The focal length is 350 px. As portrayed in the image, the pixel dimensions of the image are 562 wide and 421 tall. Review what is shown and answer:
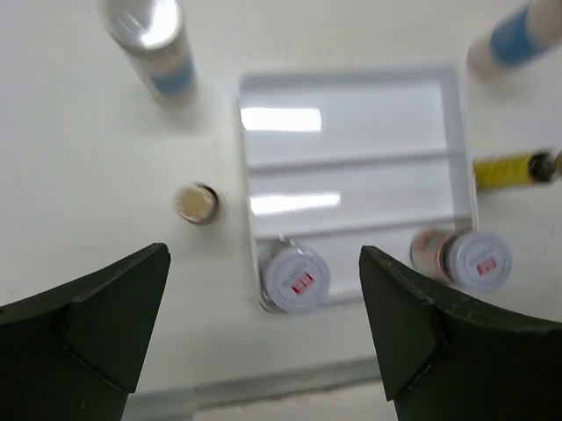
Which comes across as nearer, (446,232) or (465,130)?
(446,232)

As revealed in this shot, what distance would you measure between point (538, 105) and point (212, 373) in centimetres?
55.8

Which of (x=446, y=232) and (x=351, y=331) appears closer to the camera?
(x=446, y=232)

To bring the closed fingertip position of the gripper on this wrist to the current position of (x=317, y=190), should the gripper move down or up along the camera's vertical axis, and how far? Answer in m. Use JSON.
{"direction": "up", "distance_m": 0.045}

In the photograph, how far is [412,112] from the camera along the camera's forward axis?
0.440m

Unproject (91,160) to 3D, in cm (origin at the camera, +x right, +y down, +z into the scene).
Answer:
(-21.1, -6.1, 39.5)

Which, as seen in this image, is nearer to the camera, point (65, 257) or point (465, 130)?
point (65, 257)

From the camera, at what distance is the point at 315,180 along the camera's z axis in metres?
0.424

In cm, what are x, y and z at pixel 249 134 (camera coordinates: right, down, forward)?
(-2.9, -9.5, 41.4)

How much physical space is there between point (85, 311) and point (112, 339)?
0.019 metres

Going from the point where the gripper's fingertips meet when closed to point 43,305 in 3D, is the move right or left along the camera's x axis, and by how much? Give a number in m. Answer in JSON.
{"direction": "left", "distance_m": 0.050}

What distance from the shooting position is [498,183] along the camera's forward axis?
15.59 inches

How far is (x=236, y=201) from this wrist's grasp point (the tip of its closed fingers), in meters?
0.272

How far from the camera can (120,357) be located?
107 millimetres

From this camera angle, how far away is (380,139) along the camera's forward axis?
434mm

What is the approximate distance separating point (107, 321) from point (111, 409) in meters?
0.027

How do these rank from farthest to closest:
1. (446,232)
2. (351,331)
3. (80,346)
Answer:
(351,331) → (446,232) → (80,346)

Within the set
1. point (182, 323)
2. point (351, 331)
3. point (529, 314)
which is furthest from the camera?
point (529, 314)

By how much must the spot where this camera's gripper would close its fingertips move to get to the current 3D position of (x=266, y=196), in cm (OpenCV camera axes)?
(-0.4, -3.7, 26.7)

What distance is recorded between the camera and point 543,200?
1.541 ft

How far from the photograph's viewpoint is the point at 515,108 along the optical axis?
1.524ft

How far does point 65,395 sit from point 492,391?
0.298ft

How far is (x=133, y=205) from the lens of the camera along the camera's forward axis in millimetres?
401

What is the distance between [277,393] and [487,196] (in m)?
0.376

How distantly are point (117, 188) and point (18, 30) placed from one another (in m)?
0.207

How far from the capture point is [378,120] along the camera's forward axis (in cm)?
43.4

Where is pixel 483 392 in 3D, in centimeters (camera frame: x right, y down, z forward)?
(3.8, 3.3, 6.2)
